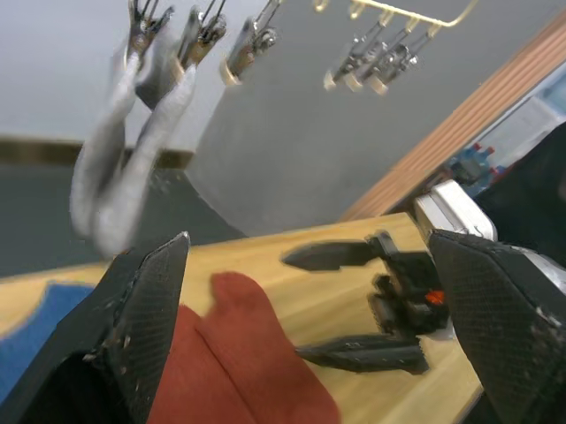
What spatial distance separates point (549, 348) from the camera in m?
0.058

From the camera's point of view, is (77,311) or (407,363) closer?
(77,311)

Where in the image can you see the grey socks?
[124, 176]

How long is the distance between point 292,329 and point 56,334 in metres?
0.309

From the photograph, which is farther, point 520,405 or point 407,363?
point 407,363

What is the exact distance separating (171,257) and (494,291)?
7.6 centimetres

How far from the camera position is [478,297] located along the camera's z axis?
0.261 feet

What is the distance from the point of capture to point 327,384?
32.6 cm

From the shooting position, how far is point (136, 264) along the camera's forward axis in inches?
2.91

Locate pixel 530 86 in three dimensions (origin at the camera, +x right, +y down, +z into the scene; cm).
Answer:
(32.5, -15.8, 44.5)

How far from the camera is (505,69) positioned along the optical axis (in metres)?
0.456

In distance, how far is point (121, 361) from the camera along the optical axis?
0.200 ft

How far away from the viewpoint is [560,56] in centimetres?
41.6

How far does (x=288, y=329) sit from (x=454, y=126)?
0.383 meters

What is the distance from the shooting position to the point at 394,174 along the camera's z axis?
58.3cm

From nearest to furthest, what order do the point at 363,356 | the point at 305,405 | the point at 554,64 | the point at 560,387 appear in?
the point at 560,387
the point at 363,356
the point at 305,405
the point at 554,64

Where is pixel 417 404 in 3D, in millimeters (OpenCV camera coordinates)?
(148, 211, 367)
